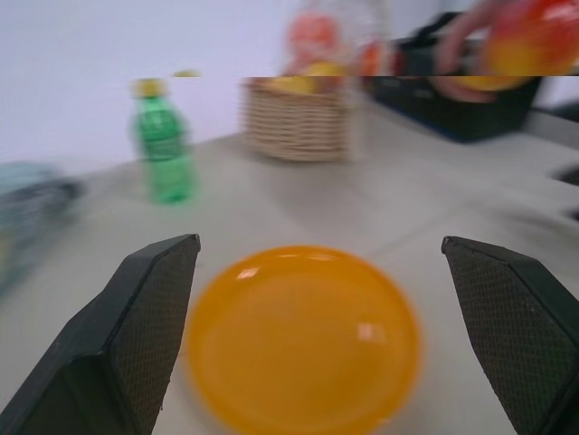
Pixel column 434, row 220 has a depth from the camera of forty-five centimetres.
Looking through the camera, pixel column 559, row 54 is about twenty-six centimetres away.
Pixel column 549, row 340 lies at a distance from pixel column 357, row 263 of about thirty-one centimetres.
